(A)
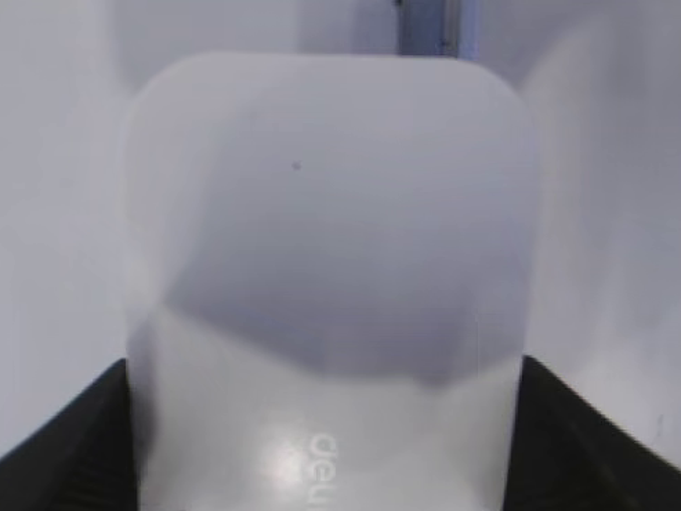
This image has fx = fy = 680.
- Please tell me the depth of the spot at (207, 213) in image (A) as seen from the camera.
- 3.9 inches
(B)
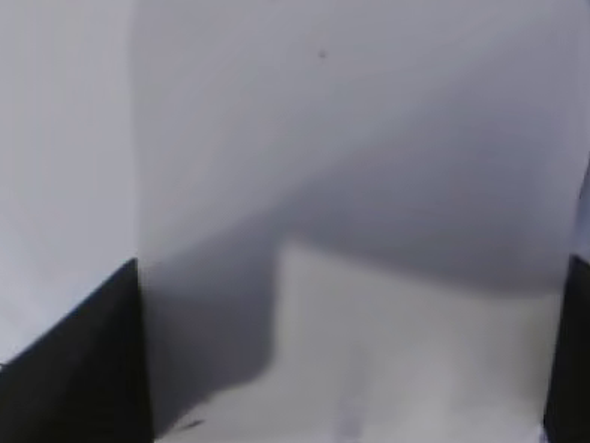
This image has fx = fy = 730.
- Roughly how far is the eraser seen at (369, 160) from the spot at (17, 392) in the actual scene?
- 2.0 inches
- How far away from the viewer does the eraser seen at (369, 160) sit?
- 4.0 inches
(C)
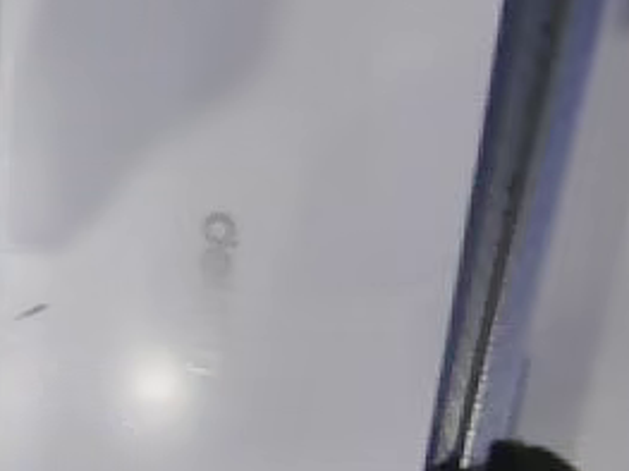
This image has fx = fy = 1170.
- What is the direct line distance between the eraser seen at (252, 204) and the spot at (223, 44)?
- 0.8 inches
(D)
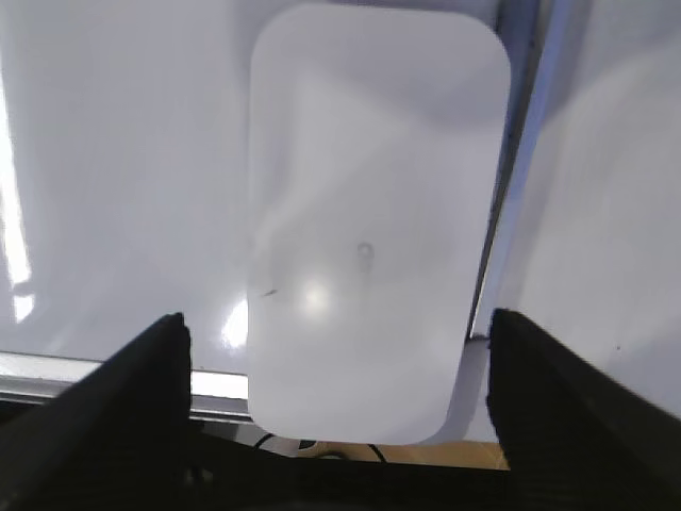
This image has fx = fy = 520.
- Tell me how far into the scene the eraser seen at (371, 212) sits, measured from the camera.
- 5.3 inches
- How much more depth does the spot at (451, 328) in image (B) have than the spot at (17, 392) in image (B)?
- 0.9 inches
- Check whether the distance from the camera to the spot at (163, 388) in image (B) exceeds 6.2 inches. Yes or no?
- No
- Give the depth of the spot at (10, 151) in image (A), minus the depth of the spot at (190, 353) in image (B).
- 2.0 inches
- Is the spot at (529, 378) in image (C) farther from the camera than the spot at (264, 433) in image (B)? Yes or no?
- Yes
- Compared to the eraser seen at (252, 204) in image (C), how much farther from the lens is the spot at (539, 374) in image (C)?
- 2.1 inches
